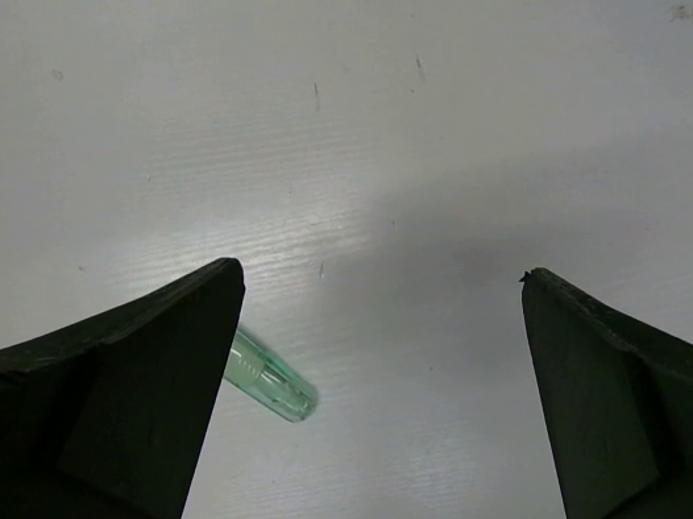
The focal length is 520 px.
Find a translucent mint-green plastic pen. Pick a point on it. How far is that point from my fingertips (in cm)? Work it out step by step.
Where the fingertips would meet: at (379, 273), depth ~ 14.9 cm
Translucent mint-green plastic pen: at (256, 369), depth ~ 29.3 cm
Forward = object depth - fingertip depth = 29.3 - 14.9 = 14.4 cm
Right of the fingertips ~ -7.6 cm
Down from the fingertips ~ 7.1 cm
Distance = sqrt(forward**2 + right**2 + down**2) = sqrt(14.4**2 + (-7.6)**2 + 7.1**2) = 17.8 cm
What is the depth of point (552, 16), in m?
0.317
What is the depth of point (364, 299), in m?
0.306
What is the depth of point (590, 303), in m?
0.110
